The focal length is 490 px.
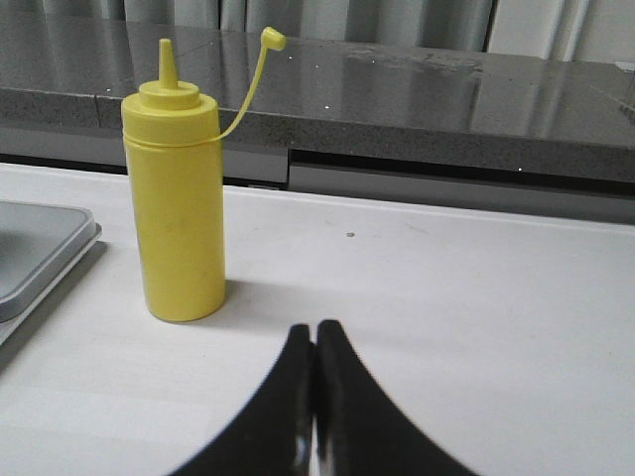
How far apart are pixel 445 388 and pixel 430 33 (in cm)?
94.1

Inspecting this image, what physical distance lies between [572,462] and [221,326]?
0.249 meters

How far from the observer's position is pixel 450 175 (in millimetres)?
596

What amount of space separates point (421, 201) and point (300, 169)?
0.504ft

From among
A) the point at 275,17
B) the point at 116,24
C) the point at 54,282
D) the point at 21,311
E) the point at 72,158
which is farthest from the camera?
the point at 275,17

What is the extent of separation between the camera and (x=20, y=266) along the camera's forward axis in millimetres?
367

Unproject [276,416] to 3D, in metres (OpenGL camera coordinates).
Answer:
(-0.006, -0.029, -0.075)

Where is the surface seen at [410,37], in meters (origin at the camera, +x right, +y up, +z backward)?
(0.213, 0.421, -1.093)

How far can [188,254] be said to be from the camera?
0.348 meters

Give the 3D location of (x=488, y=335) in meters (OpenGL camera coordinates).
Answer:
(0.138, -0.087, -0.390)

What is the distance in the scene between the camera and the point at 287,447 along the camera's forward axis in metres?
0.067

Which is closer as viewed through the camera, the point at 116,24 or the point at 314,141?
the point at 314,141

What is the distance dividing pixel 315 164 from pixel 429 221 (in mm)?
158

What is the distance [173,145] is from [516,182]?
43.5 cm

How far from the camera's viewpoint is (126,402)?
1.021ft

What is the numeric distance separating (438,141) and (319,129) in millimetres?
132

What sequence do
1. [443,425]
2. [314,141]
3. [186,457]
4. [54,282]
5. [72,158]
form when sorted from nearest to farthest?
1. [186,457]
2. [443,425]
3. [54,282]
4. [314,141]
5. [72,158]

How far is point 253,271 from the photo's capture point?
1.469ft

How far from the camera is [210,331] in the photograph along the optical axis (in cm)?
37.2

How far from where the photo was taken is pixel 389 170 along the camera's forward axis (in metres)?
0.602

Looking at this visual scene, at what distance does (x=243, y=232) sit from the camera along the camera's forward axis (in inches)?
19.99

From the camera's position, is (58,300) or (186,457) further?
(58,300)

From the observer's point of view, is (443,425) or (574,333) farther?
(574,333)
